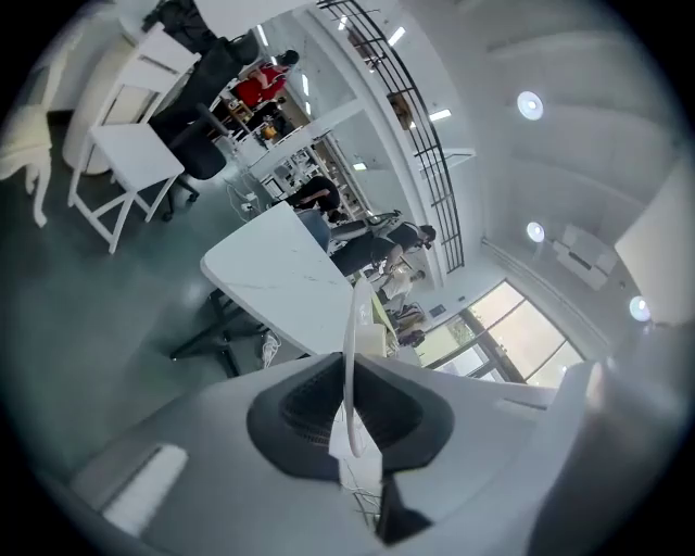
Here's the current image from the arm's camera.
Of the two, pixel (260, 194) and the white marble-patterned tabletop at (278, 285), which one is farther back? pixel (260, 194)
